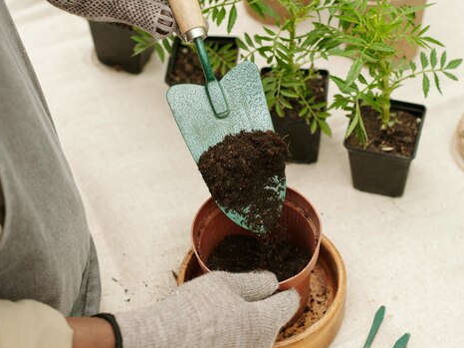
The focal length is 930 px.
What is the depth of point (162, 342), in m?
0.71
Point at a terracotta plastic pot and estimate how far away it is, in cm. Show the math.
Pixel: (290, 218)
Endpoints: (192, 226), (320, 244)
Size in the image = sqrt((320 - 192)^2 + (244 - 226)^2) = 129 px
True size ≈ 12.1 cm
Distance from the camera = focal length * true size / size in the image = 930 * 12.1 / 129 = 87.2 cm
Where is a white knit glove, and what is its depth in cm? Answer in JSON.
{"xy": [203, 331], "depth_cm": 73.0}
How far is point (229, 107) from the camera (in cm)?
87.7
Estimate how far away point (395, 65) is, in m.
0.91
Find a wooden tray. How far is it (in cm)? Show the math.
Pixel: (313, 317)
Endpoints: (177, 283), (343, 309)
Size in the image = sqrt((343 - 177)^2 + (309 - 283)^2) = 168 px
True size ≈ 15.9 cm
Distance from the camera = focal length * true size / size in the image = 930 * 15.9 / 168 = 88.0 cm
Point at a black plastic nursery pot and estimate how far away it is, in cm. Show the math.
Pixel: (382, 163)
Endpoints: (364, 191), (421, 105)
Size in the image = sqrt((421 - 364)^2 + (191 - 105)^2) = 103 px
True size ≈ 10.9 cm
Distance from the camera = focal length * true size / size in the image = 930 * 10.9 / 103 = 98.4 cm
